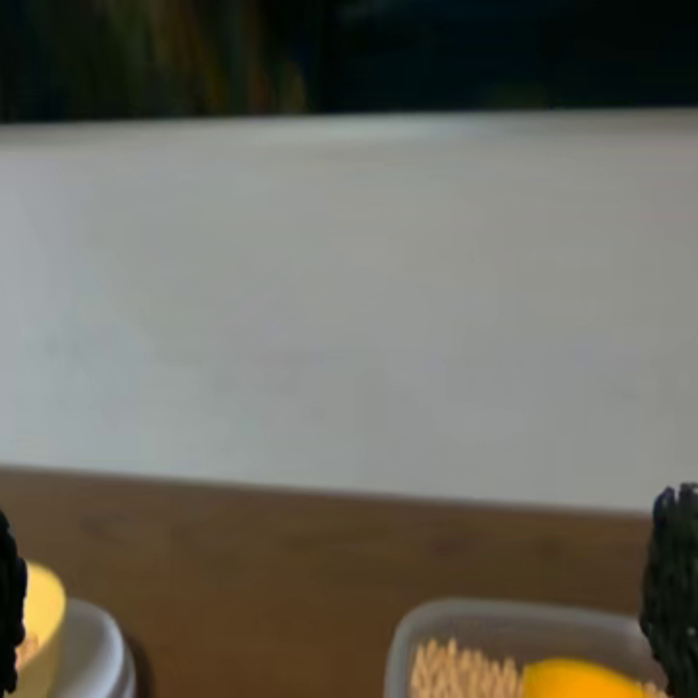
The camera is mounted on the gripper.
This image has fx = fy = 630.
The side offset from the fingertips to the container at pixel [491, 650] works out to 0.095m to the right.
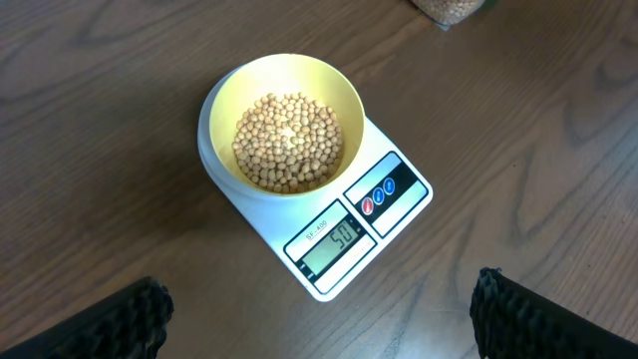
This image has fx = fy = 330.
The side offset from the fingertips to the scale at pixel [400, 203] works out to 0.074m to the right.
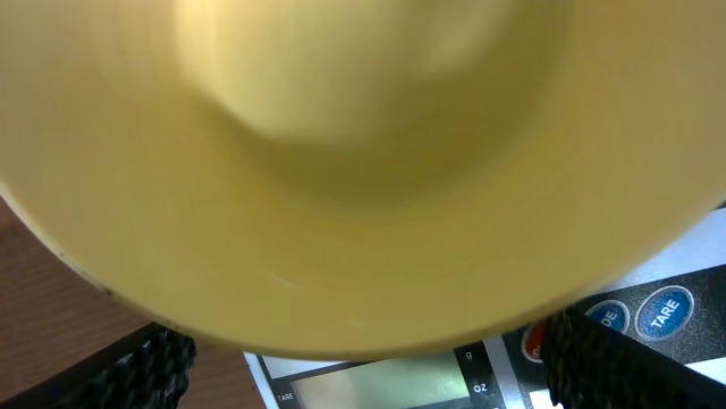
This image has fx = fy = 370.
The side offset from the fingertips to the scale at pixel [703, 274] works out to 0.084m to the right.
